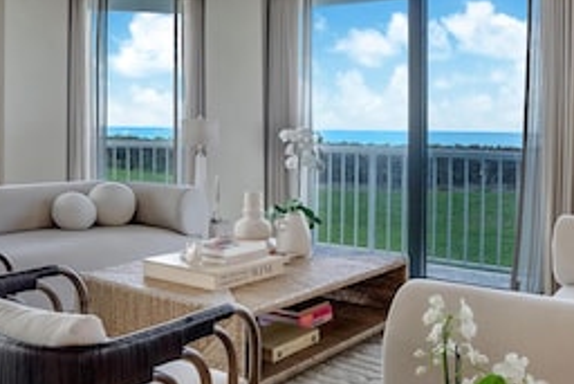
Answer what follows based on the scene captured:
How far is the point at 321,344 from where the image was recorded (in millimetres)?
3250

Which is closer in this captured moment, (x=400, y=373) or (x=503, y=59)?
(x=400, y=373)

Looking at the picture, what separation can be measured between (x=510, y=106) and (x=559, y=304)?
3316mm

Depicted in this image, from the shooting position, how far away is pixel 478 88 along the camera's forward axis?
196 inches

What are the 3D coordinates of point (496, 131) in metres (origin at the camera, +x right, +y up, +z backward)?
(1.56, 0.48, -4.86)

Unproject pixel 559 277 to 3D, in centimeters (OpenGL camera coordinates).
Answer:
(129, -39, -319)

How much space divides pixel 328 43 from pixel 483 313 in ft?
13.5

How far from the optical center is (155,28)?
19.1 ft

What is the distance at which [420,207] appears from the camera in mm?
4980

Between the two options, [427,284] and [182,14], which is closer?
[427,284]

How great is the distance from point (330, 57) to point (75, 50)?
2275 mm

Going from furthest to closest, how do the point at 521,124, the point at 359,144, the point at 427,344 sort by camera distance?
the point at 359,144 → the point at 521,124 → the point at 427,344

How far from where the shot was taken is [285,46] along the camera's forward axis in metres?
5.34

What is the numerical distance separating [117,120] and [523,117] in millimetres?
3471

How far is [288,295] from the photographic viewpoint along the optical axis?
2.82 metres

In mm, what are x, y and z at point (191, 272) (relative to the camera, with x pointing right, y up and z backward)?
(-439, -353, -2871)

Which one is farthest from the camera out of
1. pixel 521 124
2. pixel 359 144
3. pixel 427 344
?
pixel 359 144

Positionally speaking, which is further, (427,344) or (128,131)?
(128,131)

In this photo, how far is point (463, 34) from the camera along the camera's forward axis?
498 cm

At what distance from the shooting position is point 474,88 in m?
4.97

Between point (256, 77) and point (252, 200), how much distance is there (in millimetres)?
2226

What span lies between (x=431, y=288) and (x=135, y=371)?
0.82m

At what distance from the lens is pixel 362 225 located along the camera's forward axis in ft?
19.0
